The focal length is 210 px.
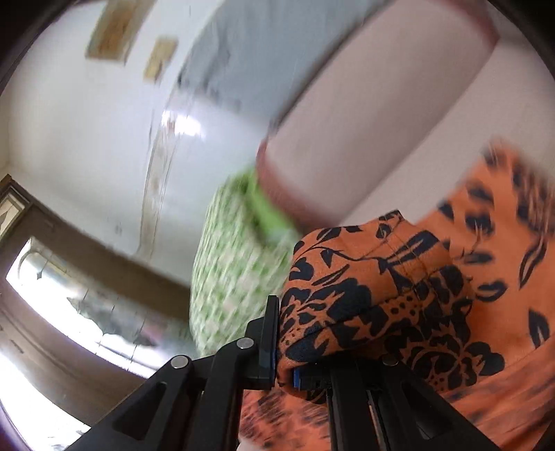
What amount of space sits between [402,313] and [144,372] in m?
1.170

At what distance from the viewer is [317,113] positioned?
0.344 meters

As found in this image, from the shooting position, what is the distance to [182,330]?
1008mm

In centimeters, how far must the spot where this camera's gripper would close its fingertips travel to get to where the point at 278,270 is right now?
27.3

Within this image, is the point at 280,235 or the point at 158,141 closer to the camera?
the point at 280,235

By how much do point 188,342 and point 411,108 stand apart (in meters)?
1.274

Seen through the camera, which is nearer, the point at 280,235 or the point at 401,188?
the point at 401,188

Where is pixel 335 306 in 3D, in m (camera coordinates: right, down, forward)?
(0.020, 0.022, 0.071)

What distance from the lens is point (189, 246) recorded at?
1.025 m

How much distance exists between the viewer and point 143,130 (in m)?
0.600

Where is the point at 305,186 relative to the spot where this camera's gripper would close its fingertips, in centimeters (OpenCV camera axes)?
(5.0, -14.7, 27.5)

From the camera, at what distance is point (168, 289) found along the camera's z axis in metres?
1.086

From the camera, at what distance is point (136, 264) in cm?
104.8

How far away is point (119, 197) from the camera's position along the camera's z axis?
2.690ft

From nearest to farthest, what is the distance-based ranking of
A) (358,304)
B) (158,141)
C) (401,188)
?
(358,304) → (401,188) → (158,141)

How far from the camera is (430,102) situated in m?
0.223

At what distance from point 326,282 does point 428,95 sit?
367 millimetres

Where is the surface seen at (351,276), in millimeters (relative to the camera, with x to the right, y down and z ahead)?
(27, 13, 77)

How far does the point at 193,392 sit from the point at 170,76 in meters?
0.797

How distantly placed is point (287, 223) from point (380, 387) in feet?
1.393

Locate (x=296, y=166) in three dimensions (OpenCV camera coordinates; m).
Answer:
(0.033, -0.154, 0.402)

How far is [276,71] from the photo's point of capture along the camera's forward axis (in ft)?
1.159

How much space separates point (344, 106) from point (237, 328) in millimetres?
505

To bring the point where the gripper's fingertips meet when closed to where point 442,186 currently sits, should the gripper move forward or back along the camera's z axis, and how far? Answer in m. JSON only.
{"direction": "forward", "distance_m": 0.109}

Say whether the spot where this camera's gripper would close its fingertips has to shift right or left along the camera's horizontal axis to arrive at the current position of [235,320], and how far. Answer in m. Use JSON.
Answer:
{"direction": "left", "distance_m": 0.099}

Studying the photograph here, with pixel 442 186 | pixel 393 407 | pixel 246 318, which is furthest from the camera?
pixel 246 318
